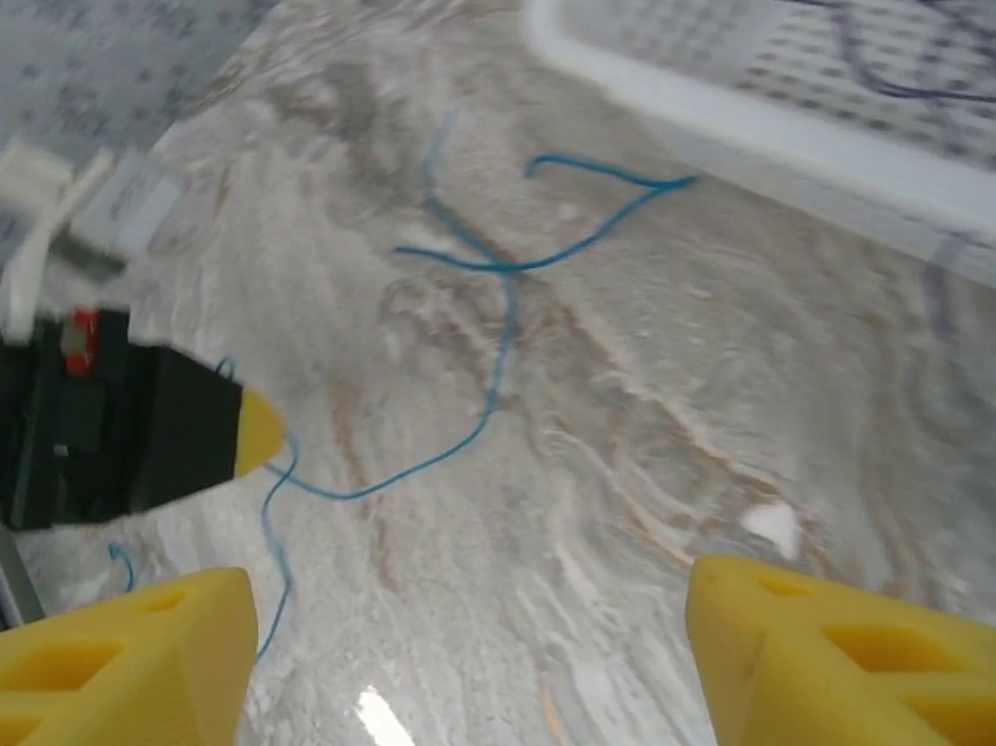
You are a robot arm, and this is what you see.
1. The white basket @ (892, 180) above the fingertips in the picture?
Yes.
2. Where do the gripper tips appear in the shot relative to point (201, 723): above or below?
The gripper tips appear above point (201, 723) in the shot.
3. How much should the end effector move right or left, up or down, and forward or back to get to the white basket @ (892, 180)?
0.12 m to the right, 0.04 m up and 0.11 m forward to reach the white basket @ (892, 180).
